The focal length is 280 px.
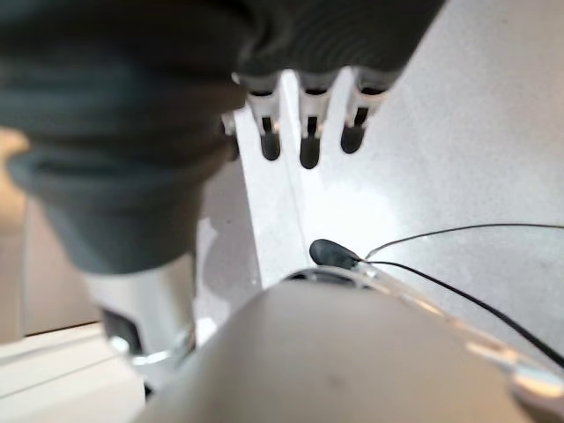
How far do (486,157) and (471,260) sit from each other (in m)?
0.20

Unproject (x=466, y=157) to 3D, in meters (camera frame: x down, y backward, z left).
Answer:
(-0.134, -0.553, -0.392)

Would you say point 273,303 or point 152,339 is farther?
point 273,303

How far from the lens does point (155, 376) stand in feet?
0.29

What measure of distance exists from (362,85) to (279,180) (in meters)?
0.55

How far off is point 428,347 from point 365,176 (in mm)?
524

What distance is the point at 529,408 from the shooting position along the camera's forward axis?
0.330 feet

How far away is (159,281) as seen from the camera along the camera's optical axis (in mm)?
71

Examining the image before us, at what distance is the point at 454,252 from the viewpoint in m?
0.54

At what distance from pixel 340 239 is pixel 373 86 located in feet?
1.69

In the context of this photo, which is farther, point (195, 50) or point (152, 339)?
point (152, 339)

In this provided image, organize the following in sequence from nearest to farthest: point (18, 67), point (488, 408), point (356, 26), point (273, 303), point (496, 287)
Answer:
point (18, 67) → point (356, 26) → point (488, 408) → point (273, 303) → point (496, 287)

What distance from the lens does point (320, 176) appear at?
0.63m

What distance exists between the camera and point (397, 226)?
0.57 m

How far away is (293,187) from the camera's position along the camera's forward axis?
2.095ft

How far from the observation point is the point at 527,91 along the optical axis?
53.4cm

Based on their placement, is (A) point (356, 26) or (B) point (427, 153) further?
(B) point (427, 153)

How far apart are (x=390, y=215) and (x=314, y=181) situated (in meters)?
0.18

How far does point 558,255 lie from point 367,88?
24.71 inches

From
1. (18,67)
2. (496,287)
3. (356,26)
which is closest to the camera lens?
(18,67)

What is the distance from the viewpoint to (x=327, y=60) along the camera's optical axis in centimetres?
7.1

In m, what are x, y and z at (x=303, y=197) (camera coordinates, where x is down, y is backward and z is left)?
(-0.062, -0.630, -0.079)

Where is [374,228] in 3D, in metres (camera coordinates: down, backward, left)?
(0.008, -0.584, -0.221)
